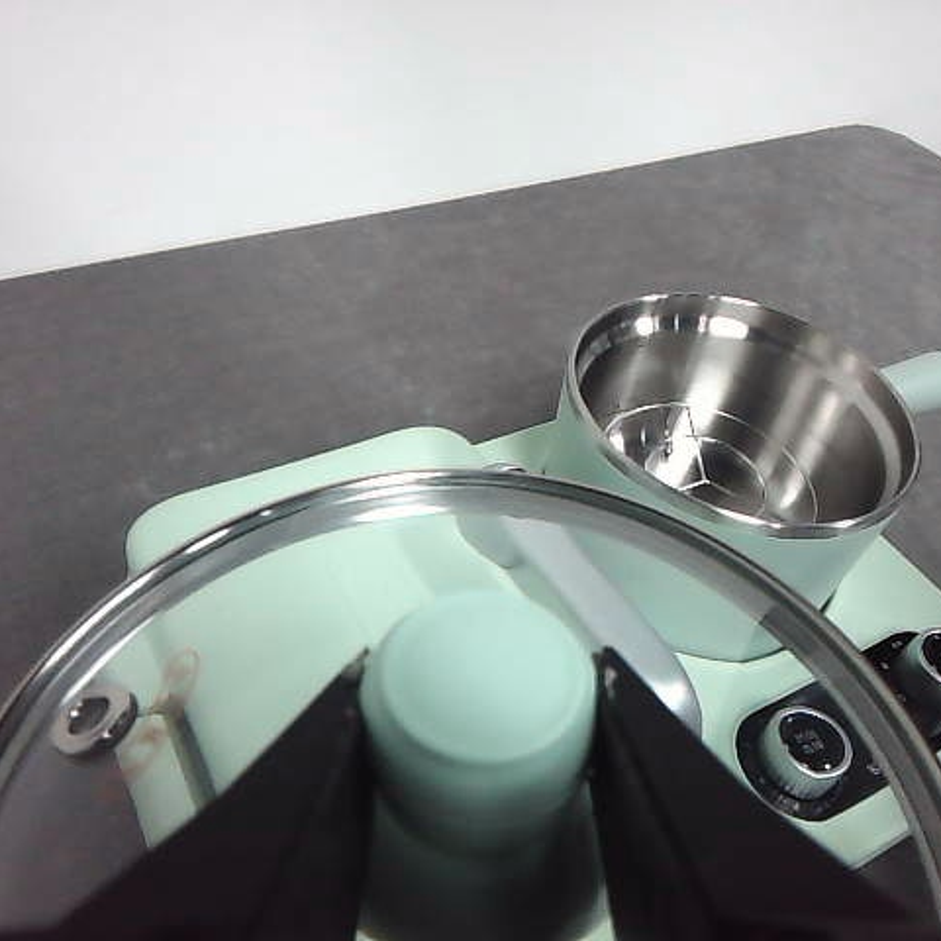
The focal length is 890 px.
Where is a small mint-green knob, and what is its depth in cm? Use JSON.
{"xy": [477, 687], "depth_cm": 10.8}
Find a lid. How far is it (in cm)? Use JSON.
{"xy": [526, 694], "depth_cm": 10.7}
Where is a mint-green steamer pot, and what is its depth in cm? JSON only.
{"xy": [712, 410], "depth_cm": 47.2}
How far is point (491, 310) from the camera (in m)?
0.659
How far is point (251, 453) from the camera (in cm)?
52.8
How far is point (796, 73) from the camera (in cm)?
88.1
